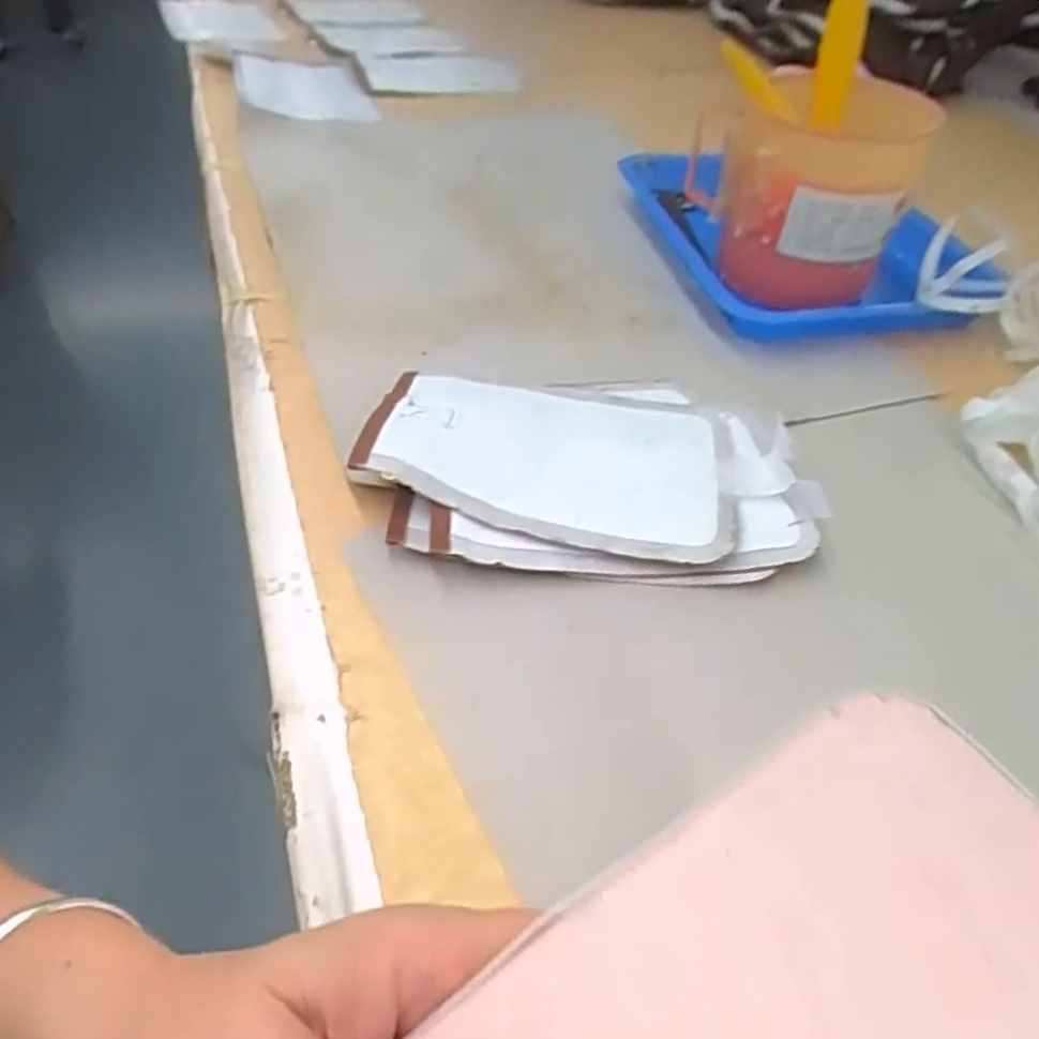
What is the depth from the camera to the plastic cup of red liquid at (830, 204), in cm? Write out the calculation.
Edge pixels: (808, 69), (808, 309)
True span parallel to the image plane ~ 15.9 cm
Span in the image = 309 - 69 = 240 px
Focal length ~ 830 px
Depth = focal length * true span / span in the image = 830 * 15.9 / 240 = 55.0 cm
